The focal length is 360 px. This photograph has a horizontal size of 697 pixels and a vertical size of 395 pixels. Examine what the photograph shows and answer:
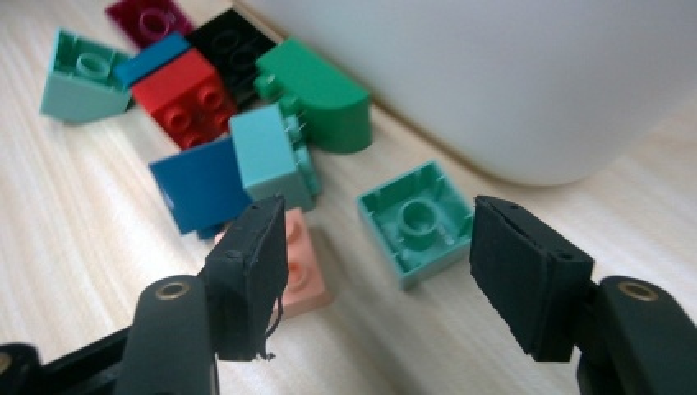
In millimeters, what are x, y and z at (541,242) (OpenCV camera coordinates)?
(38, 9, 70)

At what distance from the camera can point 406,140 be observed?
159mm

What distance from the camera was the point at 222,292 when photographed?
0.214 feet

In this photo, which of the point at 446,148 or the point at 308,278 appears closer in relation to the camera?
the point at 308,278

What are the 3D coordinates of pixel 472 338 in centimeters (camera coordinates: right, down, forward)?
(4.2, 4.8, 12.0)

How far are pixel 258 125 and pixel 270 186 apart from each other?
2.4 centimetres

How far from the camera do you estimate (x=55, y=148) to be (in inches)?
6.88

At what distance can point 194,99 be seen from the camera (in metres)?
0.147

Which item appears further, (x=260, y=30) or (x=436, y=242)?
(x=260, y=30)

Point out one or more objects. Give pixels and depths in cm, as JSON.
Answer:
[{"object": "upturned teal brick", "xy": [416, 223], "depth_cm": 13.0}, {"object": "salmon brick", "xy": [304, 275], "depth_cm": 11.4}]

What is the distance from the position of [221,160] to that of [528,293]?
4.20 inches

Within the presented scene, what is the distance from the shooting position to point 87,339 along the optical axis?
132 millimetres

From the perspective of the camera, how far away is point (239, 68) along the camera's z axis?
15.8cm

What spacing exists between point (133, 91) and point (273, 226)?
0.106 meters

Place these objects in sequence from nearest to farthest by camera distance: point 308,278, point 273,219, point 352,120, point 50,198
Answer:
point 273,219 → point 308,278 → point 352,120 → point 50,198

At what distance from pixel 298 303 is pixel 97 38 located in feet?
0.681

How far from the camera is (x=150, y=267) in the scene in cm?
14.2

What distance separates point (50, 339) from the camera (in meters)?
0.133
